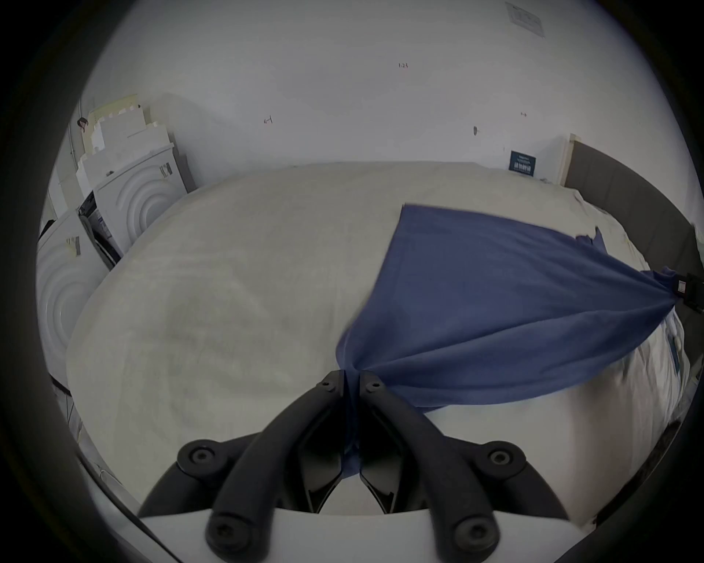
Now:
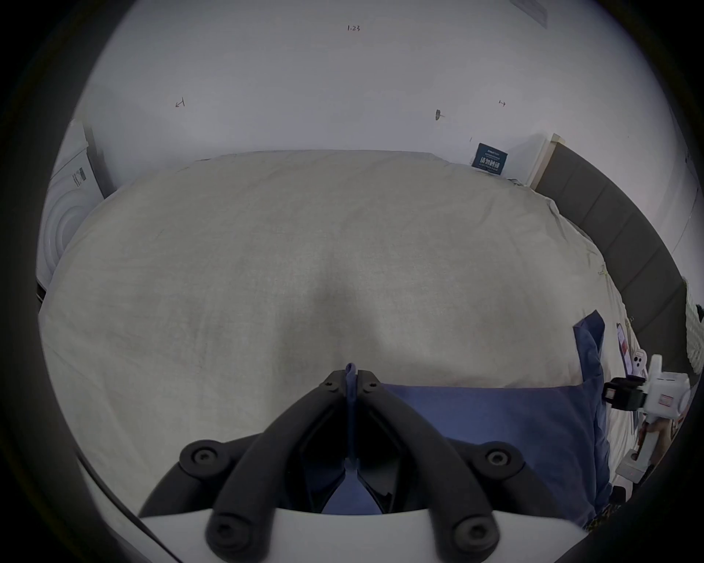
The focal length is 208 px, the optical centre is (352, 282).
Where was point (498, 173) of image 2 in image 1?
[531, 174]
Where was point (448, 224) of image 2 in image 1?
[490, 199]
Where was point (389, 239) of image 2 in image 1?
[453, 202]
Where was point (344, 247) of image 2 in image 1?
[427, 204]
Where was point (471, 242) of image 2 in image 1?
[507, 208]
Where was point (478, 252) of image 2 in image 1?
[512, 212]
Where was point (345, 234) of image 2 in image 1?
[426, 199]
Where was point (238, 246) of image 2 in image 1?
[358, 202]
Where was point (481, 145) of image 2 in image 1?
[513, 153]
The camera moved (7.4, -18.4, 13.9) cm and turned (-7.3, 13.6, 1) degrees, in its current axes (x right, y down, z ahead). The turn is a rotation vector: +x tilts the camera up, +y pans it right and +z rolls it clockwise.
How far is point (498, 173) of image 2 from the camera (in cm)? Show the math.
Match in image 1: (531, 174)
Lens distortion: too large to triangulate
Estimated depth ≈ 73.1 cm
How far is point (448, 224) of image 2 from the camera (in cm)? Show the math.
Match in image 1: (490, 199)
Lens distortion: too large to triangulate
Estimated depth ≈ 36.0 cm
